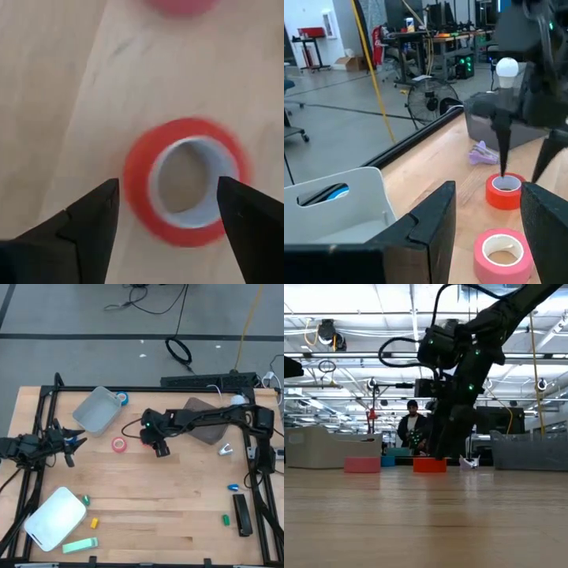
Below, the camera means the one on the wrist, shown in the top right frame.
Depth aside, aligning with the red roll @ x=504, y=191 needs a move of 47 mm right and 126 mm down.
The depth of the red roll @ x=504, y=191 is 353 mm.
